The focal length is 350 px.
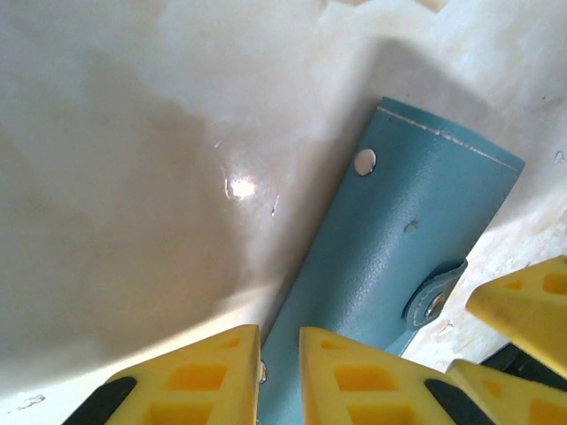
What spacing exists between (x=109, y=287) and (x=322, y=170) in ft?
0.19

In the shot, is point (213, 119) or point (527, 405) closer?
point (213, 119)

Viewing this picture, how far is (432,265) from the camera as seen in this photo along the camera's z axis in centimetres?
9.8

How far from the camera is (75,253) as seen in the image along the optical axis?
0.07 metres

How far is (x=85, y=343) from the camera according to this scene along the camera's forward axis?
8.0 centimetres

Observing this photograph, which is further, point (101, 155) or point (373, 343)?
point (373, 343)

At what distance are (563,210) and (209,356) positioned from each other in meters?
0.25

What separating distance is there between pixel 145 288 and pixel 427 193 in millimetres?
70

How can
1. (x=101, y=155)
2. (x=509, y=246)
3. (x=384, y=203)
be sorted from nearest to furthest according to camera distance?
1. (x=101, y=155)
2. (x=384, y=203)
3. (x=509, y=246)

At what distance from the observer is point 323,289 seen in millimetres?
92

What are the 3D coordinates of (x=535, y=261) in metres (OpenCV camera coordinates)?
(0.186, 0.033, 0.249)

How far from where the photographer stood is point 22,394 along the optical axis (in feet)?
0.26

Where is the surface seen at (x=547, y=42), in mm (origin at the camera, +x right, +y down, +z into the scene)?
(90, -58, 116)

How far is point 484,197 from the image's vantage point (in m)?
0.10

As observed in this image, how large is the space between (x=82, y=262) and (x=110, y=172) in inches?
0.80

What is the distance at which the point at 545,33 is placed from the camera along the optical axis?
0.369 ft

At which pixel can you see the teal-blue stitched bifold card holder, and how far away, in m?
(399, 230), 0.084 m

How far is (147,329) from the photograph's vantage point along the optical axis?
88 millimetres
